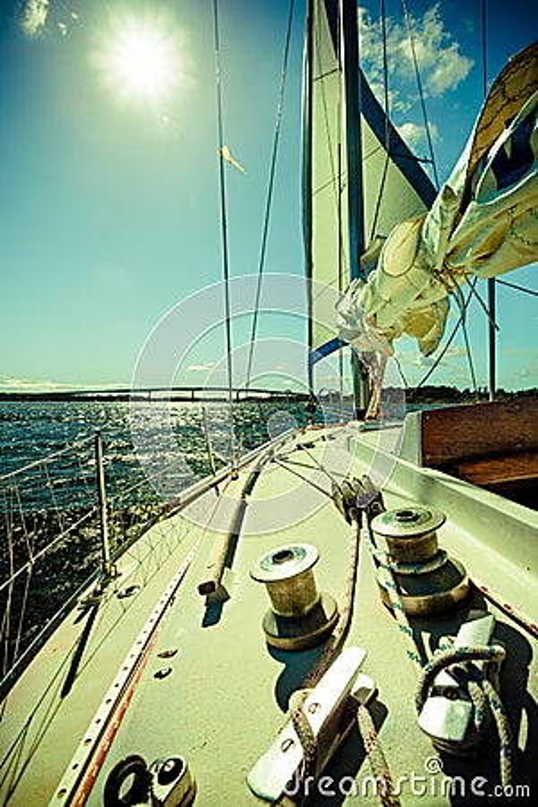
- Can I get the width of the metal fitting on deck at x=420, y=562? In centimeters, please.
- 10.9 centimeters.
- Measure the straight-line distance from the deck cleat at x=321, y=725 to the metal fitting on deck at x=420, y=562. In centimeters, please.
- 28.3 centimeters.
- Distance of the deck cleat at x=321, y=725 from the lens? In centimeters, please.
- 49.2 centimeters.
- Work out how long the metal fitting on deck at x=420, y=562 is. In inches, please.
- 6.7 inches.
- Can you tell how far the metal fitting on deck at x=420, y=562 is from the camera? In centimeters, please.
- 68.8 centimeters.
